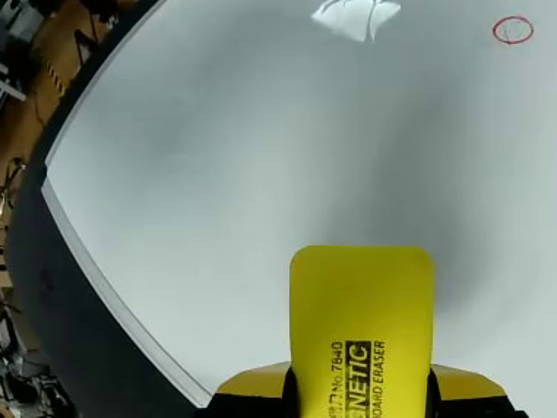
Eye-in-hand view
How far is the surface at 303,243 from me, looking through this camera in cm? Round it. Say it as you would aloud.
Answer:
Seventeen centimetres.
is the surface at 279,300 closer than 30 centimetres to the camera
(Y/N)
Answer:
Y.
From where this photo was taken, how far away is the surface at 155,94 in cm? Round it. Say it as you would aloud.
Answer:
Twenty-three centimetres.
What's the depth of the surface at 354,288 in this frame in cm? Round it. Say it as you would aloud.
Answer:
Nine centimetres.
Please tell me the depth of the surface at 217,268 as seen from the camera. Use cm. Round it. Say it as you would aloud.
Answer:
Nineteen centimetres.
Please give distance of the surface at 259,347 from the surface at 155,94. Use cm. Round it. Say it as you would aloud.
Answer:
Twenty-one centimetres.
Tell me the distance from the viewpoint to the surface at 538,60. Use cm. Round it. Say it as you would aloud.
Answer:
Fifteen centimetres.
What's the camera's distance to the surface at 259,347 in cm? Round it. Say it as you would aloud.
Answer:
Seventeen centimetres.
